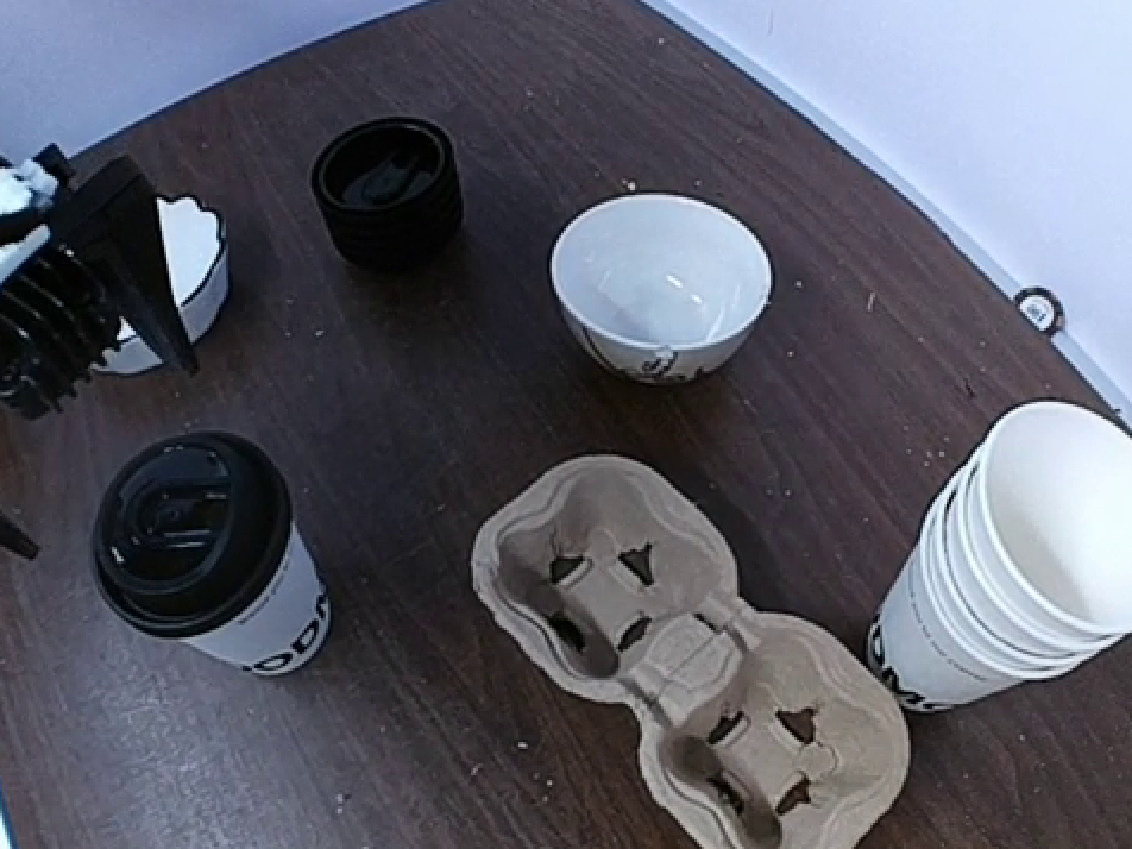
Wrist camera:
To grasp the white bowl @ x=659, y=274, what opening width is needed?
roughly 114mm
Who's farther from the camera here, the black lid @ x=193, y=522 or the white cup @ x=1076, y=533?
the black lid
